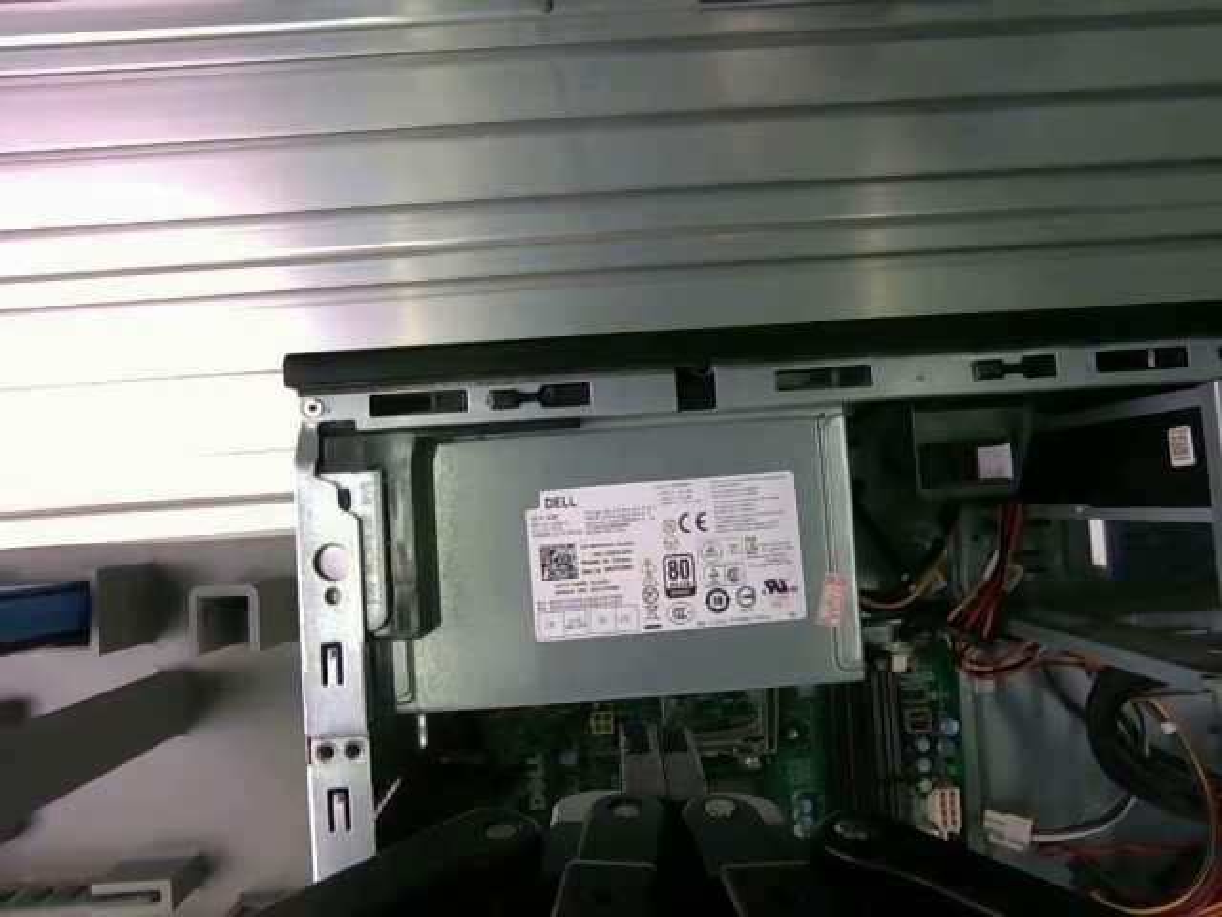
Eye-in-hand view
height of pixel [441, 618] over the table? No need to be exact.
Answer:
157 mm.
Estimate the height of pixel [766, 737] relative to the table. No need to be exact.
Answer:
24 mm.
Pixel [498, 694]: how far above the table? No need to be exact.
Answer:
156 mm.
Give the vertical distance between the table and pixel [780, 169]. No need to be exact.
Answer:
0 mm.
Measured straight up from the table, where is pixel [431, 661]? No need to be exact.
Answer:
157 mm.
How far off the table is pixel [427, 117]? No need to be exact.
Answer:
0 mm.
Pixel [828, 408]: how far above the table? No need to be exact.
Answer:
160 mm.
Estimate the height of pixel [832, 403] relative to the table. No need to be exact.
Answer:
164 mm.
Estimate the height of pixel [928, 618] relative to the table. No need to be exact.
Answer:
31 mm.
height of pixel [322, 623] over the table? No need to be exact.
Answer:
171 mm.
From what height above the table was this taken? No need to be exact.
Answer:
373 mm.
